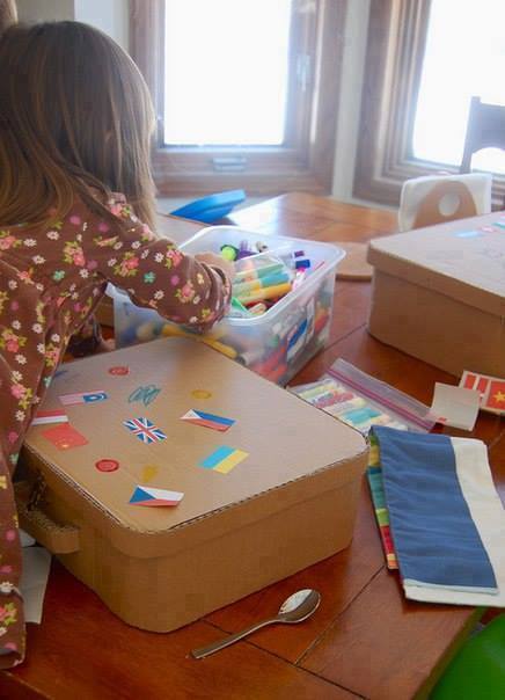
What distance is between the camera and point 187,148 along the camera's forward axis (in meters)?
2.20

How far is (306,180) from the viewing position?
2275 mm

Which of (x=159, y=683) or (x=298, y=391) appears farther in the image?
(x=298, y=391)

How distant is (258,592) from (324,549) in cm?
8

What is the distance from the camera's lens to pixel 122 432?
78 centimetres

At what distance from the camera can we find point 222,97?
219 cm

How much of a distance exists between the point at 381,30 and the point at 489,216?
96cm

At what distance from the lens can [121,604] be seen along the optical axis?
2.29 ft

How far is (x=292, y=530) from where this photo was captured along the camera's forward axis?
750mm

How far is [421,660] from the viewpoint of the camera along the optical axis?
67 cm

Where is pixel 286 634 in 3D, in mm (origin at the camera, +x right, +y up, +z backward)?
(29, -238, -690)

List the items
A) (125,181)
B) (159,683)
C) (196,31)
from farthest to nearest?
(196,31)
(125,181)
(159,683)

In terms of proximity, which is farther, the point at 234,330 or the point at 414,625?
the point at 234,330

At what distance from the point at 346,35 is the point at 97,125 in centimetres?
139

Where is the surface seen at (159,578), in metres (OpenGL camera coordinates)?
(-0.08, -0.19, -0.68)

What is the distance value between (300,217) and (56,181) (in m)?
0.90

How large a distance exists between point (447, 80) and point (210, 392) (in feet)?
5.22

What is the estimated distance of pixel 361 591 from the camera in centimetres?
75

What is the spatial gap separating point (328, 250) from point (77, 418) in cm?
55

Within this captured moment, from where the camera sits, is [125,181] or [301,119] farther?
[301,119]

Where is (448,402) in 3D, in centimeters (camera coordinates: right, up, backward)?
(25, -7, -106)

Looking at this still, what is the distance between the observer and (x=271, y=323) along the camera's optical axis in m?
1.02

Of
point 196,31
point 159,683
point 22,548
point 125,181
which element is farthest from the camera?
point 196,31
